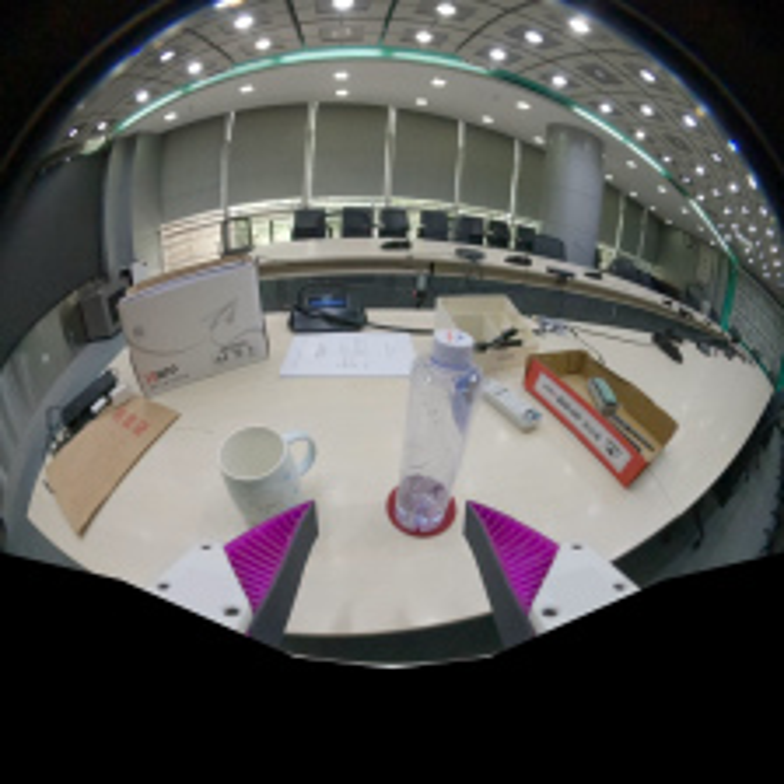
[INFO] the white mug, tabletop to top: 4 in
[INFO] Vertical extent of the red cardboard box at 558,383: 3 in
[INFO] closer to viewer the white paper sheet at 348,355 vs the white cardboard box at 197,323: the white cardboard box
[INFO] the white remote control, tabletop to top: 1 in
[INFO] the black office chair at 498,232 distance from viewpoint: 199 in
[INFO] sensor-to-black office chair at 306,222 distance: 151 in
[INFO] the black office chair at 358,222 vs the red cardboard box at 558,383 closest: the red cardboard box
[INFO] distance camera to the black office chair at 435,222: 180 in
